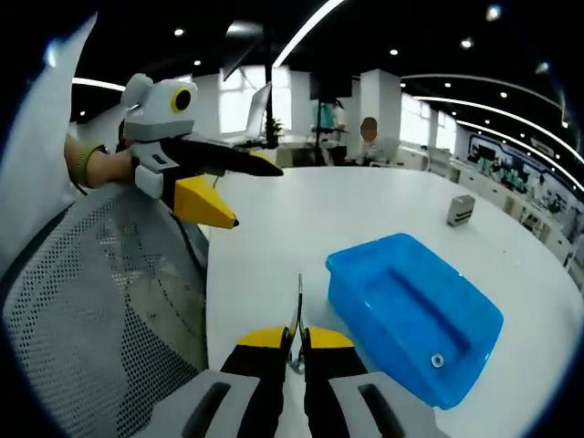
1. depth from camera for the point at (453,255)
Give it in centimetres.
25.0cm
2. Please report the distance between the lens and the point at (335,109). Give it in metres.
1.782m
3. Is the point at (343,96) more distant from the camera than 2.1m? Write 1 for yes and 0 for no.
0
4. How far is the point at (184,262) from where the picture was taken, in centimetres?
20.1cm
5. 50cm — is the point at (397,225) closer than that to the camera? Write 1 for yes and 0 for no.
1
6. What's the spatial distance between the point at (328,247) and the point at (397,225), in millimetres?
164mm
